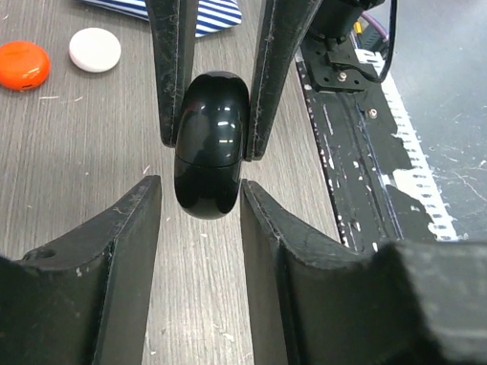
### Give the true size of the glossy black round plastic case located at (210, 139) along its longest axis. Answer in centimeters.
4.6 cm, roughly.

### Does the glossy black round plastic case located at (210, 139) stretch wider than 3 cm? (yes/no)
no

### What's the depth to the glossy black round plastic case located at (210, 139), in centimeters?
Estimated at 10.6 cm.

